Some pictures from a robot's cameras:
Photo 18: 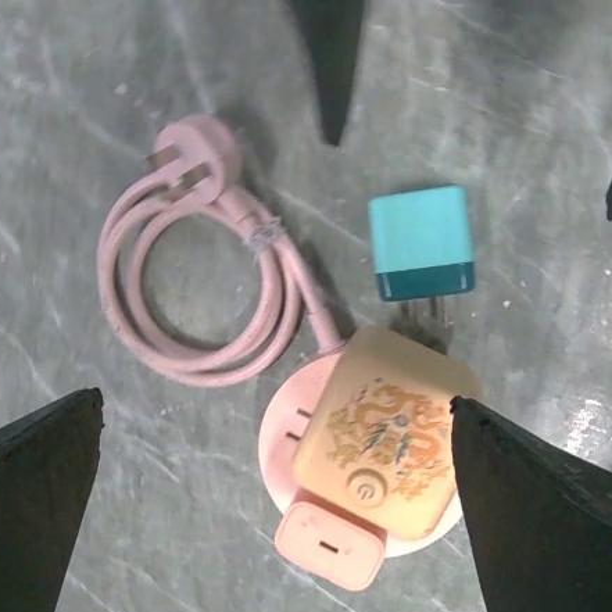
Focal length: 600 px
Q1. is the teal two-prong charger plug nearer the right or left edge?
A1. Right

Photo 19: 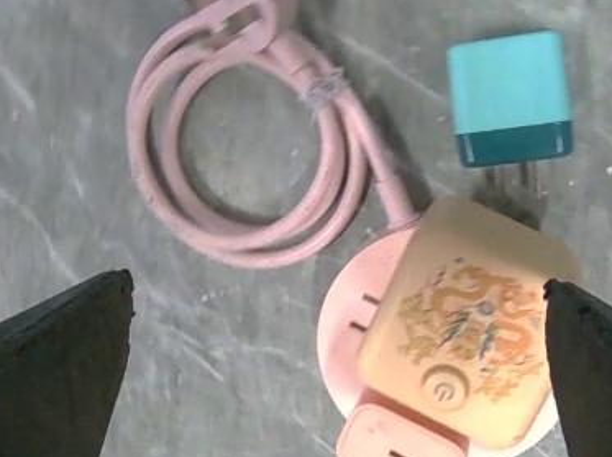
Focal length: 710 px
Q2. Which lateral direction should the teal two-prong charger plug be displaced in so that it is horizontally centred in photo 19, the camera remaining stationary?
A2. Left

